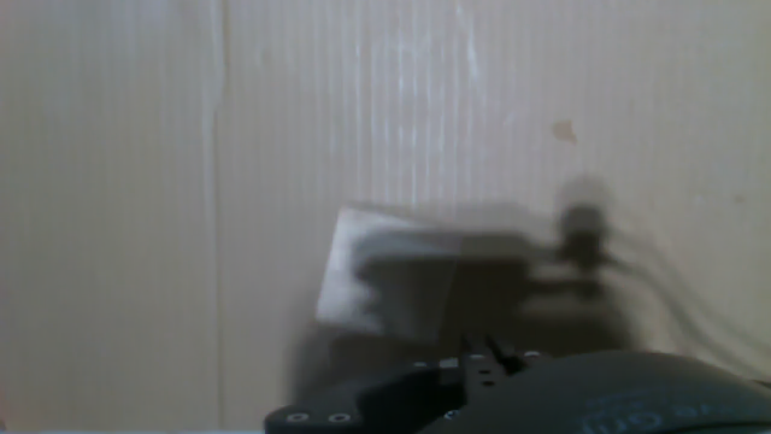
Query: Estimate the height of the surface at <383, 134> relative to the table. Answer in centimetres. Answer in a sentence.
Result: Its height is 0.0 cm.
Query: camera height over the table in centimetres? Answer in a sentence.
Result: The camera is at 31.4 cm.
